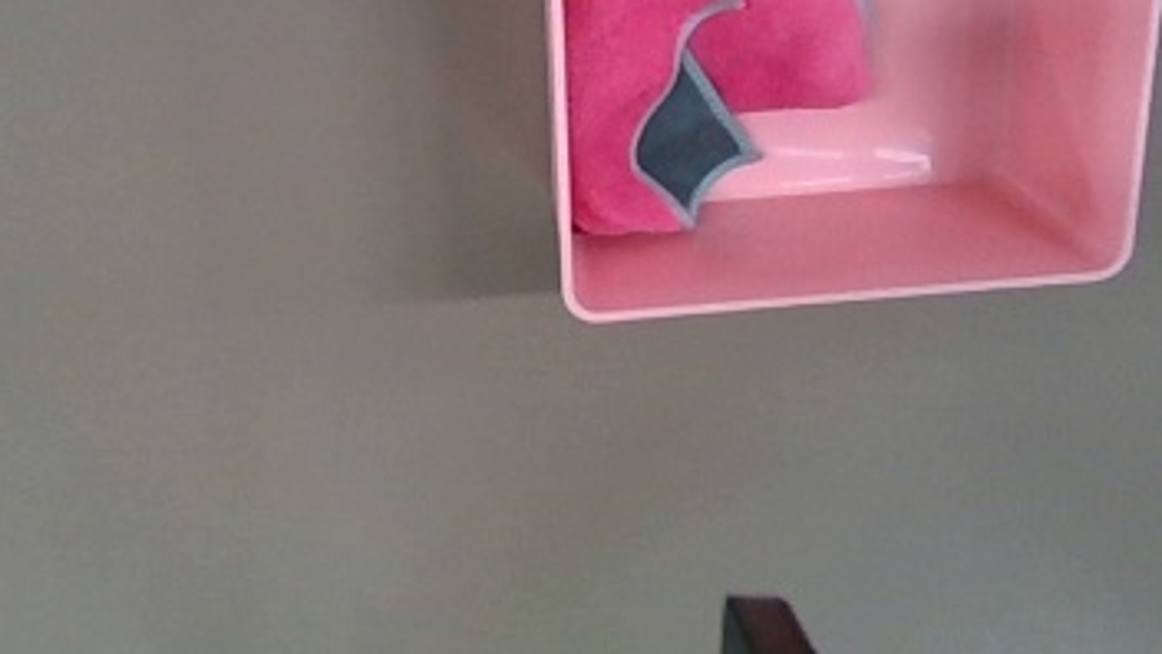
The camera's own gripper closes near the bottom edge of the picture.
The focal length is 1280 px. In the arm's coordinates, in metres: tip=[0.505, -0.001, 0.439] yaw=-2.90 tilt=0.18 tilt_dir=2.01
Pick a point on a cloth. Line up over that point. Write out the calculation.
Cloth: pixel (717, 44)
Going straight down, the gripper lands at: (374, 11)
Gap right in the image ≈ 0.153 m
Gap up in the image ≈ -0.013 m
Image right, in the arm's axes = (cos(yaw), sin(yaw)) = (cos(-2.90), sin(-2.90)) = (-0.971, -0.239)
Image up, in the arm's axes = (-sin(yaw), cos(yaw)) = (0.239, -0.971)
Move = gap right * image right + gap up * image up = 0.153 * (-0.971, -0.239) + (-0.013) * (0.239, -0.971) = (-0.152, -0.024) m
Goal = tip + move = (0.505, -0.001) + (-0.152, -0.024) = (0.353, -0.025) m
Length of the move = sqrt((-0.152)^2 + (-0.024)^2) = 0.154 m
Lined up to begin with (within 0.02 m)? 0.154 >= 0.02, so no
